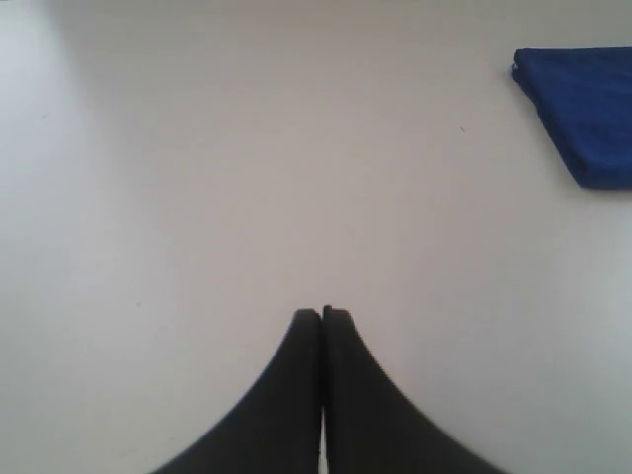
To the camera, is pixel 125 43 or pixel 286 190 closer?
pixel 286 190

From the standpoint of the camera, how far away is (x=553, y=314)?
0.260 m

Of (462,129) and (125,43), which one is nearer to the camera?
(462,129)

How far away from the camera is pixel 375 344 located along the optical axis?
250 mm

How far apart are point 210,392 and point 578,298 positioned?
200 millimetres

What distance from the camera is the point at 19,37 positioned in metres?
0.556

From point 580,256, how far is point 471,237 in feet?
0.202

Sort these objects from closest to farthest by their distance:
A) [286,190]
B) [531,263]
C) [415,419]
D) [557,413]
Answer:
[415,419]
[557,413]
[531,263]
[286,190]

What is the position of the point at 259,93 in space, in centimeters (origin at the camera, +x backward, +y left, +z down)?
(-44.9, 5.1, -11.2)

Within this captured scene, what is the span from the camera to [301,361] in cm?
9.0

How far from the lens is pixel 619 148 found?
35.4 cm

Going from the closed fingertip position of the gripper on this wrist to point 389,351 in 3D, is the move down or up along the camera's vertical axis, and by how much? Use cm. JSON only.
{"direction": "down", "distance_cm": 3.7}

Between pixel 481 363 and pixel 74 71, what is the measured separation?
1.501 ft

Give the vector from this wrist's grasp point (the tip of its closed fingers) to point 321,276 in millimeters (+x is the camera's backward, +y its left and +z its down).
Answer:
(-164, -3, 4)

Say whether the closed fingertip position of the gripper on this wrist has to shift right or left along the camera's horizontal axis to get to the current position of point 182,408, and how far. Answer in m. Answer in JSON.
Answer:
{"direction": "left", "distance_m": 0.063}

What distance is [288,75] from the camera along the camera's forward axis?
475 mm

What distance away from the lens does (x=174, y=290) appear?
0.278 m

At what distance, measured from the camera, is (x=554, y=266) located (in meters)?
0.285

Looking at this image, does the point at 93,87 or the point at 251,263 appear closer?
the point at 251,263

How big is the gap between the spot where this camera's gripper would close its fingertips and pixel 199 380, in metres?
0.139

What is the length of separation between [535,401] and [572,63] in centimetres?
34.1

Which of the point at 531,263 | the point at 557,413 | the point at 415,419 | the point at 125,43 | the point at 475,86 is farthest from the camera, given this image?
the point at 125,43

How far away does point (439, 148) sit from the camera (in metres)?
0.377

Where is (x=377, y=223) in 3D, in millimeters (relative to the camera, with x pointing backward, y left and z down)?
(-315, -41, 6)

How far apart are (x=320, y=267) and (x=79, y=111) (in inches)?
11.06

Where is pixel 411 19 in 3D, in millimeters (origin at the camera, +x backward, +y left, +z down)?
(-576, -114, -231)

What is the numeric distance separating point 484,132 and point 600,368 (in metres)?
0.210
